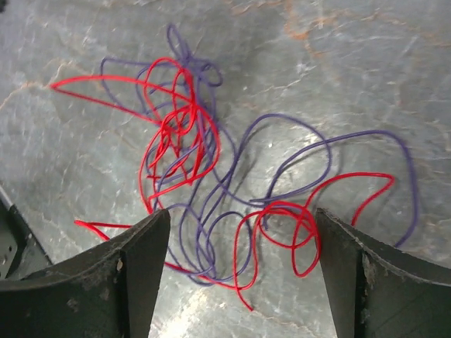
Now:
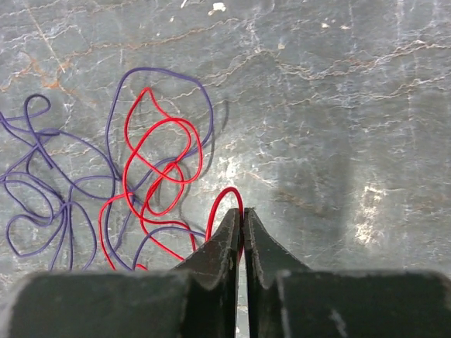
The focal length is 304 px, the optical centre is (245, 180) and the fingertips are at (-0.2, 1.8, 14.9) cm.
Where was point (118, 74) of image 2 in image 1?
[392, 65]
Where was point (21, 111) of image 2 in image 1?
[242, 45]
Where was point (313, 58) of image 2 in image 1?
out of view
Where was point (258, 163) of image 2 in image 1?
out of view
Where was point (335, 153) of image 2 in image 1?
out of view
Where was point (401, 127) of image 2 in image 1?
out of view
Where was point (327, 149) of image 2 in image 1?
out of view
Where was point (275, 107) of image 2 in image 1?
out of view
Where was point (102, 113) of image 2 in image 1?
[342, 98]
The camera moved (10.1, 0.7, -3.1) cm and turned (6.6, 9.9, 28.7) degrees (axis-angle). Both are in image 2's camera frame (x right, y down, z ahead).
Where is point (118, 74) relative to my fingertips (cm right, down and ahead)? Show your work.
Match in image 1: (392, 65)
Lens distortion: small
With the camera's turn undone = (392, 65) rotated by (-6.6, -9.9, -28.7) degrees = (272, 68)
Shift in x = 272 - 118 = 154 px
Pixels from centre = 272 - 245 = 27 px
Depth = (focal length * move right - pixels from centre * move ahead) / shift = (304 * 10.1 - 27 * (-3.1)) / 154 = (3070.4 - (-83.7)) / 154 = 3154.1 / 154 = 20.5 cm
Right of the camera = (x - centre x) * depth / focal length = (118 - 245) * 20.5 / 304 = -8.6 cm
Down from the camera = (y - centre y) * depth / focal length = (74 - 180) * 20.5 / 304 = -7.1 cm
Offset = (right, down, depth) - fingertips = (-8.6, -7.1, 20.5) - (-0.2, 1.8, 14.9) = (-8.4, -8.9, 5.6) cm
Between the fingers? no
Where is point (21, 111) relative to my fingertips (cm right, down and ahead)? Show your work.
Match in image 1: (242, 45)
Lens distortion: small
With the camera's turn undone = (242, 45) rotated by (-6.6, -9.9, -28.7) degrees = (136, 110)
Shift in x = 136 - 21 = 115 px
Pixels from centre = 136 - 245 = -109 px
Depth = (focal length * move right - pixels from centre * move ahead) / shift = (304 * 10.1 - (-109) * (-3.1)) / 115 = (3070.4 - 337.9) / 115 = 2732.5 / 115 = 23.8 cm
Right of the camera: about -17.8 cm
Down from the camera: about -5.5 cm
Offset = (right, down, depth) - fingertips = (-17.8, -5.5, 23.8) - (-0.2, 1.8, 14.9) = (-17.6, -7.3, 8.9) cm
Between the fingers? no
